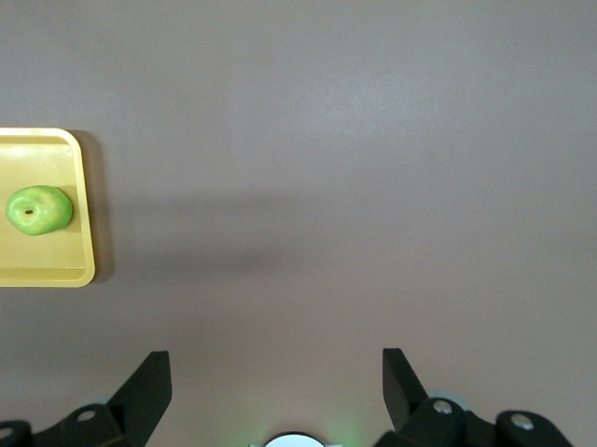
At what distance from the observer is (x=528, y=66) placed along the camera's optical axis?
1.815ft

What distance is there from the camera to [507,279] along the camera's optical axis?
62.7 cm

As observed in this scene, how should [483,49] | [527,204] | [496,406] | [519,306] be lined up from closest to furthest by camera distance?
[483,49] < [527,204] < [519,306] < [496,406]

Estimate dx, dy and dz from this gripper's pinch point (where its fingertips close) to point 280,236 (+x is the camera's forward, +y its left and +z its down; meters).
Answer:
(0.452, 0.024, -0.041)

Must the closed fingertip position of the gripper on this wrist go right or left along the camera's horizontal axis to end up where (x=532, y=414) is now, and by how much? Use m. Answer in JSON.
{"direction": "right", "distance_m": 0.074}

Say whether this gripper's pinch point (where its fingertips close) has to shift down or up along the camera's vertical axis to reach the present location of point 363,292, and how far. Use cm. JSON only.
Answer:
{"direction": "down", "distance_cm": 6.0}

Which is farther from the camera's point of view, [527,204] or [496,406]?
[496,406]

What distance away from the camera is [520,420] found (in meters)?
0.10

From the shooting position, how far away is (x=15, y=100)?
1.886ft

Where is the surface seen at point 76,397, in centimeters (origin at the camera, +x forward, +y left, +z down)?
(68.8, 43.0, 33.2)

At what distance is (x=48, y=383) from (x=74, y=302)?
18.1 cm

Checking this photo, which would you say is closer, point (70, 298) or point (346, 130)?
point (346, 130)

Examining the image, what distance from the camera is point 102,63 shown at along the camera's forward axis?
1.842 feet

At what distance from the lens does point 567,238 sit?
0.61 meters

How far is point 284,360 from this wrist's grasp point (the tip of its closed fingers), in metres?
0.54

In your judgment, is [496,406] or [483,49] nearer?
[483,49]

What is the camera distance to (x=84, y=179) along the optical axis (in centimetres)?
57.2

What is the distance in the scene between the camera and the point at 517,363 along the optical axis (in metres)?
0.66

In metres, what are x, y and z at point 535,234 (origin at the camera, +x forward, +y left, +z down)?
(0.609, -0.400, 0.016)

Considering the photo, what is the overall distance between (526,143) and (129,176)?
65.2 centimetres

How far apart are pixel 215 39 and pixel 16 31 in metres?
0.31

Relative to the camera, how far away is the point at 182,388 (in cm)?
68.1

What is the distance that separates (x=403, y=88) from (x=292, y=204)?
9.99 inches

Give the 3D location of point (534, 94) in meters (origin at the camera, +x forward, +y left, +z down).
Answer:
(0.562, -0.368, -0.206)

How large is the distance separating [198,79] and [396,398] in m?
0.56

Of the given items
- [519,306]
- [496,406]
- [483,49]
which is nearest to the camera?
[483,49]

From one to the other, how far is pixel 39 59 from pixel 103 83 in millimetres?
103
